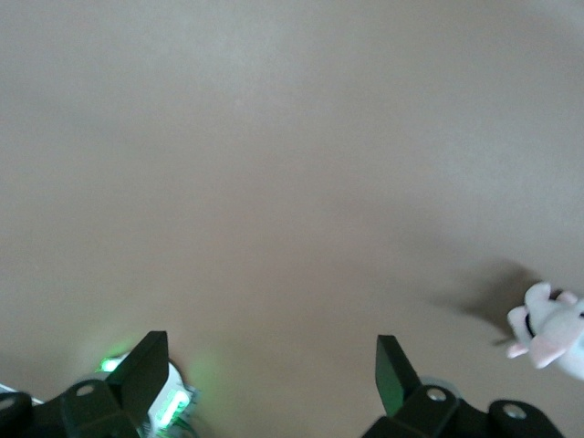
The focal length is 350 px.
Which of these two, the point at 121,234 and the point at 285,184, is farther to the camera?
the point at 121,234

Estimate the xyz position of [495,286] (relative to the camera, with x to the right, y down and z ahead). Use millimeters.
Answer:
(335, 106, 588)

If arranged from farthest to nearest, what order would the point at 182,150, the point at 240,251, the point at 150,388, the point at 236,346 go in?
1. the point at 236,346
2. the point at 240,251
3. the point at 182,150
4. the point at 150,388

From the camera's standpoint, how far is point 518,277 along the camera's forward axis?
579 mm

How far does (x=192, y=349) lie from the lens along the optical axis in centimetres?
68.3

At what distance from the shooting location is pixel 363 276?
0.606 m

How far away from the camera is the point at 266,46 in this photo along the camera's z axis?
521mm

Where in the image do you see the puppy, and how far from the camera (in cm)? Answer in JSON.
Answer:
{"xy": [552, 331], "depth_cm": 48.0}

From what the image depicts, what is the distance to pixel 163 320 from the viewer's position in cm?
67.1

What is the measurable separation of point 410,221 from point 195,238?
364mm

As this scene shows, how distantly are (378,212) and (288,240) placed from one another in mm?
155

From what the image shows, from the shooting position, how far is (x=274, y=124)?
55.1cm

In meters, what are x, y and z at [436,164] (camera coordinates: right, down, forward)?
(0.219, -0.090, 0.544)

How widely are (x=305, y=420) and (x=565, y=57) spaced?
0.749 metres

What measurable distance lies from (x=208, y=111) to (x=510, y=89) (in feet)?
1.476

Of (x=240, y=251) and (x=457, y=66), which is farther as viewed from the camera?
(x=240, y=251)

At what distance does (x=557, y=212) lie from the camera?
54.4cm

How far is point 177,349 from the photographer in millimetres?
686
